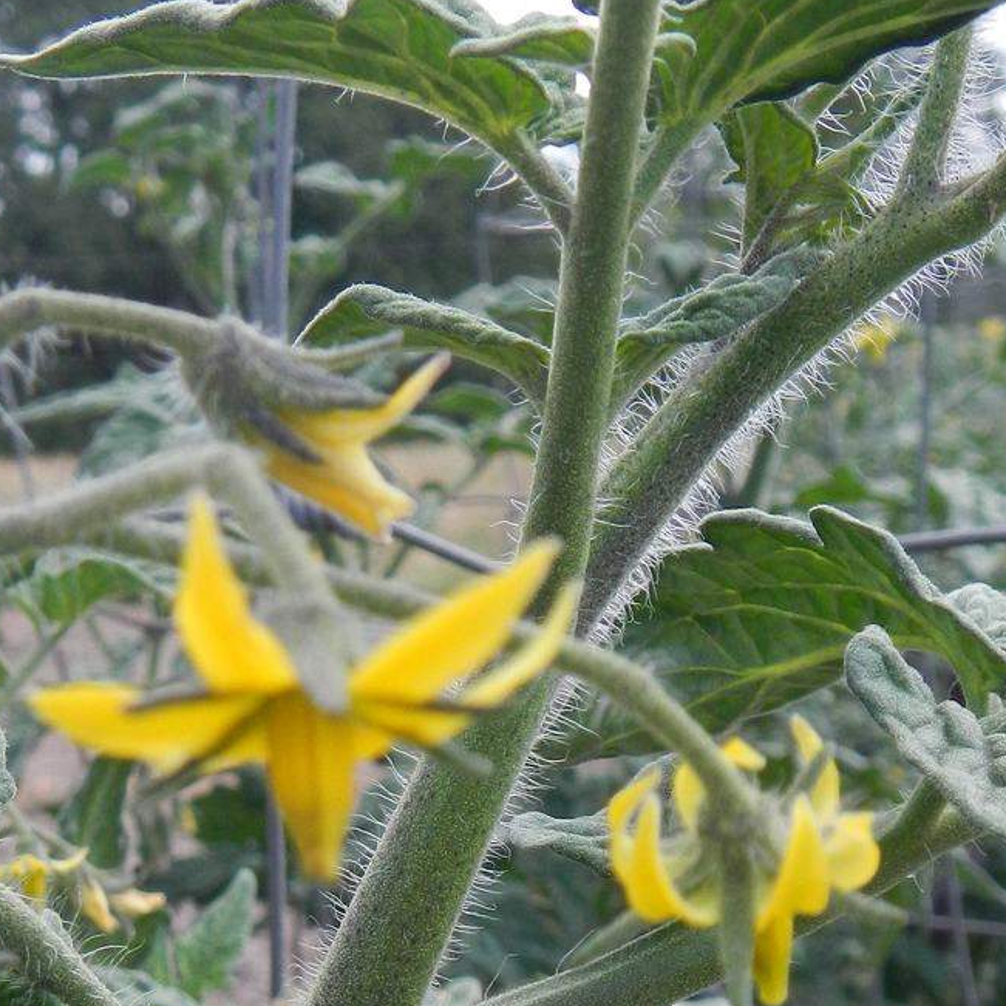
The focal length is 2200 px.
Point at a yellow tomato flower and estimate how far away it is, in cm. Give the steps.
Location: (286, 711)
Endpoints: (42, 717), (560, 646)
Apparent span = √((560 − 42)² + (717 − 646)²) = 523 px
True span ≈ 2.8 cm
Depth = focal length × true span ÷ apparent span = 2200 × 2.8 ÷ 523 = 11.8 cm
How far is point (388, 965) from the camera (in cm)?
17.6
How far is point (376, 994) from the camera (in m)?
0.176
